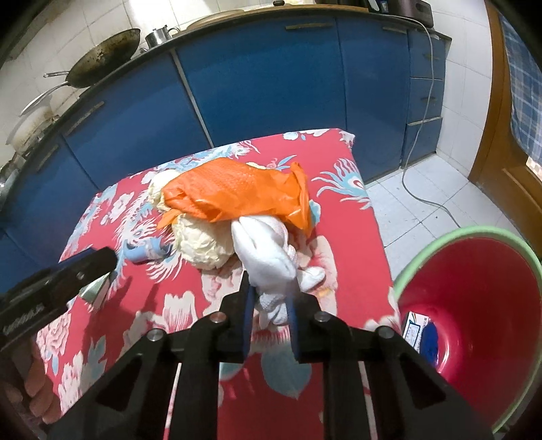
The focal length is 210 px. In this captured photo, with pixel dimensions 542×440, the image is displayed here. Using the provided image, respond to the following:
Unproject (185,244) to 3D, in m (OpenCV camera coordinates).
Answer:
(-0.061, 0.015, 0.142)

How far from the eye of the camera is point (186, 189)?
0.392 ft

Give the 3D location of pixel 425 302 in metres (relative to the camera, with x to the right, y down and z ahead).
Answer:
(0.287, 0.145, 0.284)

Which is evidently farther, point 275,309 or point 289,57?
point 289,57

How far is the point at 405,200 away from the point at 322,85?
25.64 inches

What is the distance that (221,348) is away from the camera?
64mm

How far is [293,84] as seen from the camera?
500mm

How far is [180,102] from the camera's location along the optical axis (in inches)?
17.04

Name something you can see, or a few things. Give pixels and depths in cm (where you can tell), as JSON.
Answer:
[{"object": "white wall tiles", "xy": [84, 20]}, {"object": "green lip", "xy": [423, 257], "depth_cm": 15.7}]

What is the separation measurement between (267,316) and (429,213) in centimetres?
97.1

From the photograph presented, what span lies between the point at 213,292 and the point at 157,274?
74 mm

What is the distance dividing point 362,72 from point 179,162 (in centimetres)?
65.2

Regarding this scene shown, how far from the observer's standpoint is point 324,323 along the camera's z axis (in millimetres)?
73

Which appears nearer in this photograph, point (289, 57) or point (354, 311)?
point (354, 311)

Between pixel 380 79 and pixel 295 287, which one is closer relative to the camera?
pixel 295 287

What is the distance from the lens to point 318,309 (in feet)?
0.276

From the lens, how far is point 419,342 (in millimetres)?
258

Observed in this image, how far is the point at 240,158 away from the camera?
28.0 cm
